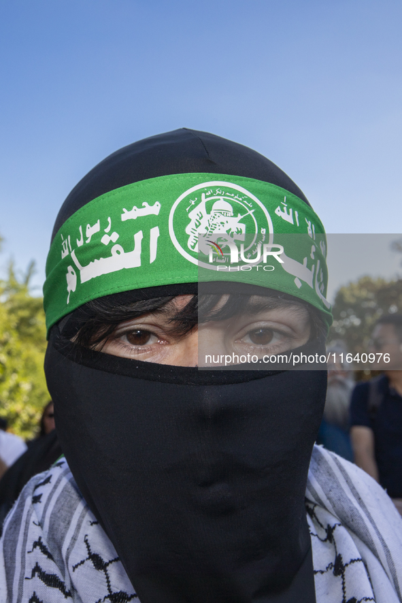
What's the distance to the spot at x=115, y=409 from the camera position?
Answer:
0.322 m
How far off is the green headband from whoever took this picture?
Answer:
0.330 m
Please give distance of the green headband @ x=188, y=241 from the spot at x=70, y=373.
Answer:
0.106 m
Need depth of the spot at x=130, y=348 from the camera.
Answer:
0.342 m
